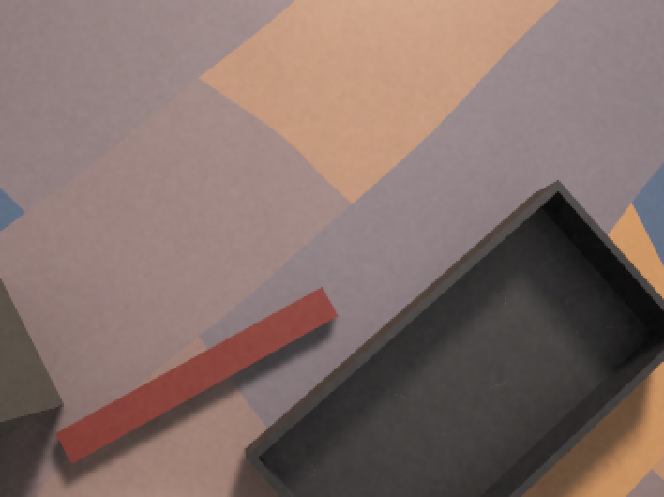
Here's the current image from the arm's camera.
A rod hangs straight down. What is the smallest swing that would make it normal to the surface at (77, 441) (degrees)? 0°
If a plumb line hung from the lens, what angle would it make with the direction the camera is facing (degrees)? 12°
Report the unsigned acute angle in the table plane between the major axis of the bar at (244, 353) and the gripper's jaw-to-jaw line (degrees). 30°
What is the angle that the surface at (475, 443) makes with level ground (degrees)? 0°
